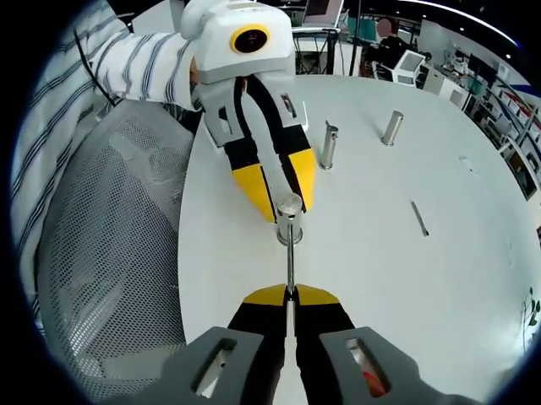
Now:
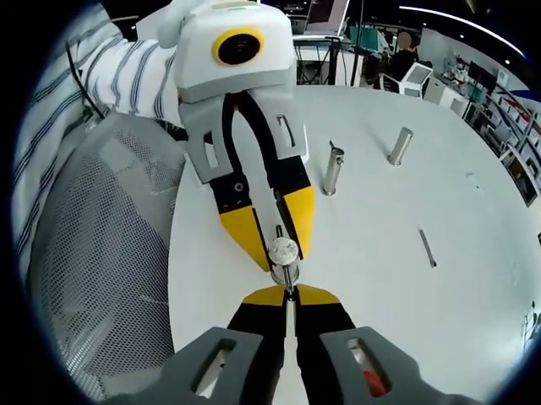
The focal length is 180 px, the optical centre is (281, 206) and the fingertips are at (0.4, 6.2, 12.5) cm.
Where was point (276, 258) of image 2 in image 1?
[282, 209]
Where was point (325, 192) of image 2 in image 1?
[323, 167]
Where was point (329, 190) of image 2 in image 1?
[326, 164]
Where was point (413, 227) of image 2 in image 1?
[405, 199]
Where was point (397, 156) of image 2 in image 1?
[390, 137]
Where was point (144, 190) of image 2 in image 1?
[150, 179]
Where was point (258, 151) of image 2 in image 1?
[264, 124]
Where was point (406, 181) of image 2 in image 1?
[398, 161]
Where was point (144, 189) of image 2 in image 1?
[150, 178]
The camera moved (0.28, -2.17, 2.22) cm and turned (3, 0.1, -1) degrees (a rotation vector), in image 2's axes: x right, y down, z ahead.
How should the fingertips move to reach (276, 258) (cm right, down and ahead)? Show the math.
In image 1: (282, 209)
Lens distortion: small
Corrected for the turn = (282, 209) rotated by (-3, -0.1, 1) degrees = (282, 218)
Shift in y = 218 − 258 = -40 px
Pixels from centre = 218 − 206 = 12 px
Depth = (focal length × move down − pixels from centre × move ahead) / shift = (180 × (-2.17) − 12 × 2.22) / (-40) = (-390.6 − 26.64) / (-40) = -417.24 / (-40) = 10.4 cm
Right of the camera = (x − centre x) × depth / focal length = (276 − 281) × 10.4 / 180 = -0.3 cm
Down from the camera = (y − centre y) × depth / focal length = (258 − 206) × 10.4 / 180 = 3.0 cm
Offset = (right, down, depth) − fingertips = (-0.3, 3.0, 10.4) − (0.4, 6.2, 12.5) = (-0.7, -3.2, -2.1) cm
Between the fingers? no
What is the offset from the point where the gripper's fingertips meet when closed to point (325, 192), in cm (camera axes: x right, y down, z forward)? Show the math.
In image 1: (323, 167)
Lens distortion: too large to triangulate
Depth ≈ 21.2 cm
Right of the camera = (x − centre x) × depth / focal length = (325 − 281) × 21.2 / 180 = 5.2 cm
Down from the camera = (y − centre y) × depth / focal length = (192 − 206) × 21.2 / 180 = -1.6 cm
Offset = (right, down, depth) − fingertips = (5.2, -1.6, 21.2) − (0.4, 6.2, 12.5) = (4.8, -7.8, 8.7) cm
Between the fingers? no
